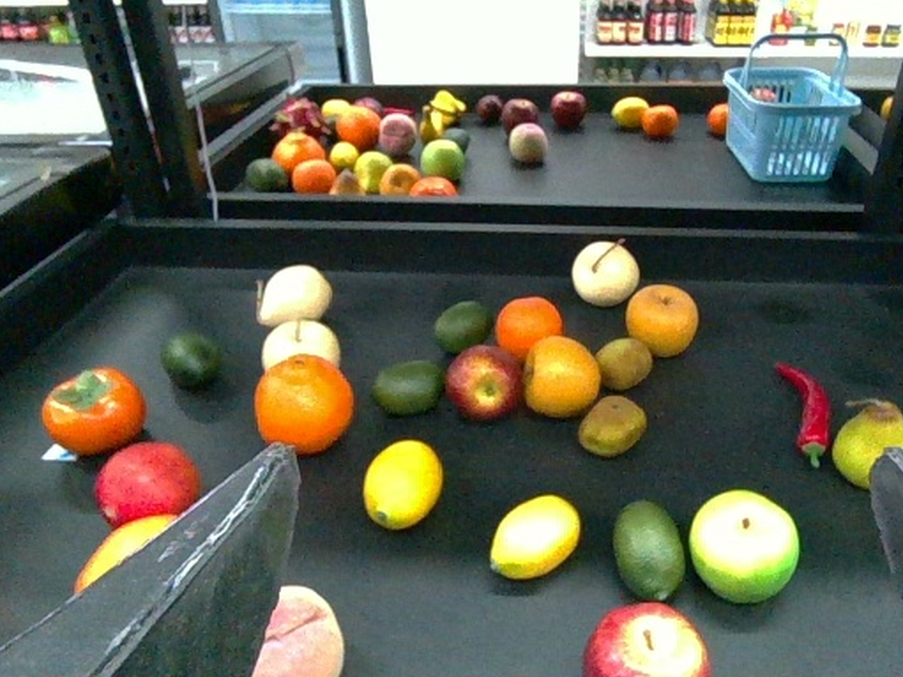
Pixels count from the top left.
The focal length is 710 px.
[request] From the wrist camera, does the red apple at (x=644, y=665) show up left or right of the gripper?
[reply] Right
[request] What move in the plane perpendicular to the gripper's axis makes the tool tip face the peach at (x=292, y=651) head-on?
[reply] Left by 6.2 in, down by 13.8 in
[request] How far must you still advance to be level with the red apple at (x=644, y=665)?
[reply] Approx. 8.0 in
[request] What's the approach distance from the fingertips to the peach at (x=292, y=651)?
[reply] Approx. 8.2 in
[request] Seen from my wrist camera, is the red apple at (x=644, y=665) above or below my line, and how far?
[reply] Down by 14.0 in
